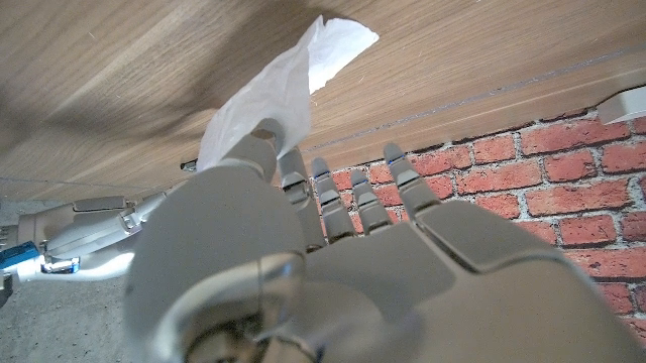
If I'm looking through this camera, how far away is point (467, 106)?
40.8 centimetres

What is the direct line distance between point (63, 30) and point (512, 174)?
79.3 centimetres

distance camera point (404, 29)
21.2 centimetres

So how far away from us is point (572, 21) in this picture?
23.3 centimetres

Is point (527, 67) nearer to the camera than point (63, 30), or the other way round?
point (63, 30)

Please determine whether point (386, 31) is closer to the camera than point (512, 174).
yes

